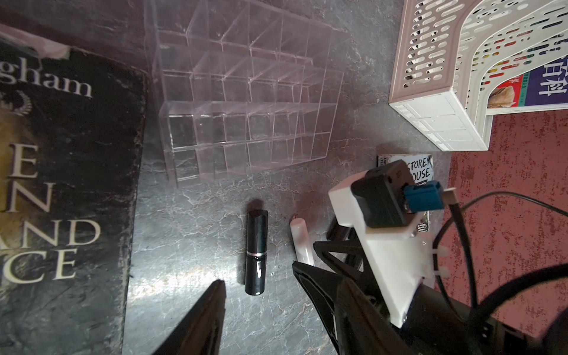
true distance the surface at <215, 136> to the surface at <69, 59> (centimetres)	9.3
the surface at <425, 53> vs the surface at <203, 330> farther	surface at <425, 53>
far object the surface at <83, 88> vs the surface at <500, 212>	surface at <500, 212>
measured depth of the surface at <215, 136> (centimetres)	17.7
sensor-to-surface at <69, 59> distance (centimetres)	10.7
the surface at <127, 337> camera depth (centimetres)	14.9
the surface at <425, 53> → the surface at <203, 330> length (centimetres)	43.0
